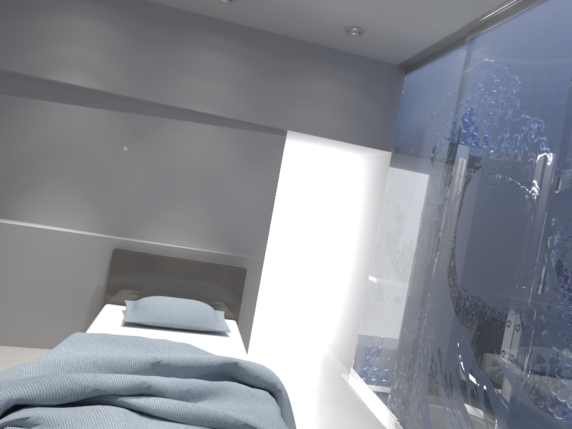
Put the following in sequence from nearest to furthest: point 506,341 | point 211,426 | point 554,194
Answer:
point 211,426 → point 554,194 → point 506,341

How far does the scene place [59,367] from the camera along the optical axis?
7.22ft

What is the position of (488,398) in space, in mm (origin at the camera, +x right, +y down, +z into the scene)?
(1014, 925, 2496)

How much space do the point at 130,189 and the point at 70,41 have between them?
3.90 feet

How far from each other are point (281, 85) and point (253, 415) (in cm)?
281

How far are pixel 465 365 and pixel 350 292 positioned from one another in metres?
2.12

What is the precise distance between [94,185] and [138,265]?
0.74 m

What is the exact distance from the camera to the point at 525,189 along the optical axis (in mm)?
2492

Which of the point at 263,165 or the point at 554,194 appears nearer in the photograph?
the point at 554,194

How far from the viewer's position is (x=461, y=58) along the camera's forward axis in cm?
341

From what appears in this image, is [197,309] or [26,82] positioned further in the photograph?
[26,82]

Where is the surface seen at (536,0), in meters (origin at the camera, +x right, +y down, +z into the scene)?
(1.34, -1.14, 2.66)

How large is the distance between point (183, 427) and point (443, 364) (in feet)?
5.44

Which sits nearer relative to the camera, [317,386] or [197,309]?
[197,309]

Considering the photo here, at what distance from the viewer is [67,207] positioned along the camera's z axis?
388cm

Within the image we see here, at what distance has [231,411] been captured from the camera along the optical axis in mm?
2016

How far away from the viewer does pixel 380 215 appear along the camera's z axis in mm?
4340

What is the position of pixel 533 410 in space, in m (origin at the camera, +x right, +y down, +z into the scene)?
(1.07, 0.85, 2.16)

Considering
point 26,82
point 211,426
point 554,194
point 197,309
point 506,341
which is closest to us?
point 211,426

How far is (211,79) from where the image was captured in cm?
398

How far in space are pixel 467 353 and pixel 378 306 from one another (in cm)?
134

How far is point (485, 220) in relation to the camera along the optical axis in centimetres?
278

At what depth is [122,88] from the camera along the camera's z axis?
384 centimetres
